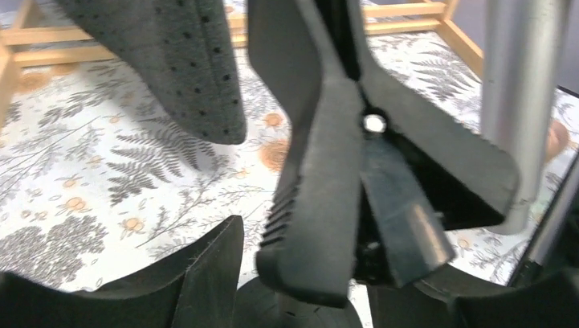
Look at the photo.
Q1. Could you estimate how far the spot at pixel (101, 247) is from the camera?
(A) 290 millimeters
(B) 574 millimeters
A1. (A)

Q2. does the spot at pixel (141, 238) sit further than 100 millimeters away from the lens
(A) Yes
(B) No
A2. (A)

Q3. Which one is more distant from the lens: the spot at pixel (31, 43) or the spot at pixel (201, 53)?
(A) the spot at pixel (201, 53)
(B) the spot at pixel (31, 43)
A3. (B)

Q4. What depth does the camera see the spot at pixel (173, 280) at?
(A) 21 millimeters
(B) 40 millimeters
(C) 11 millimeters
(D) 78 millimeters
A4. (D)

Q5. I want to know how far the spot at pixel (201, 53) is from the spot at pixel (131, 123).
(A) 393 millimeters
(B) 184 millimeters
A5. (B)

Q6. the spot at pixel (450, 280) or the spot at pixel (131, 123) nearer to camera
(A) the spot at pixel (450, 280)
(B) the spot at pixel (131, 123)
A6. (A)

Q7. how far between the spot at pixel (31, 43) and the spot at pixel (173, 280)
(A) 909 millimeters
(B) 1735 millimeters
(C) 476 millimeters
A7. (C)

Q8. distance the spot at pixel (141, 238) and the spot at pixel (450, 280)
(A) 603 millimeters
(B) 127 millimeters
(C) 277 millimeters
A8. (C)

